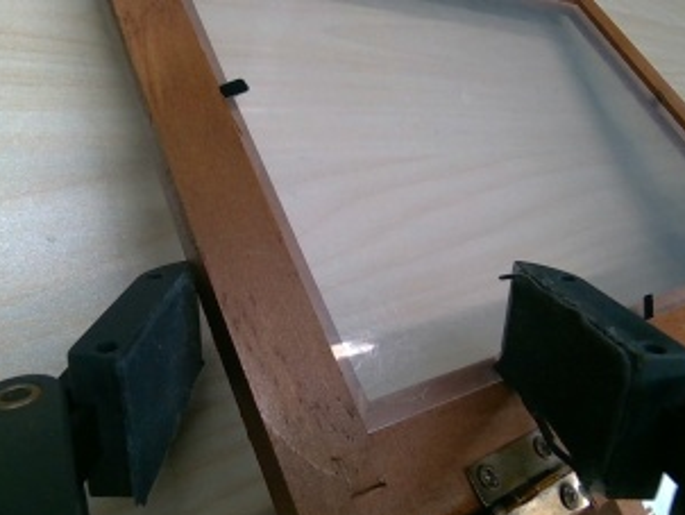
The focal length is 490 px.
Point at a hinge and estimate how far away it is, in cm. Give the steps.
Location: (527, 488)
Opposite edges: (489, 511), (568, 467)
Size in the image = √((568 - 489)² + (511 - 467)²) = 90 px
Actual size ≈ 1.5 cm
Depth = focal length · actual size / size in the image = 490 · 1.5 / 90 = 8.2 cm
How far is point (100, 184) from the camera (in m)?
0.123
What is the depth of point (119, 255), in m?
0.119
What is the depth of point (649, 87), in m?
0.234
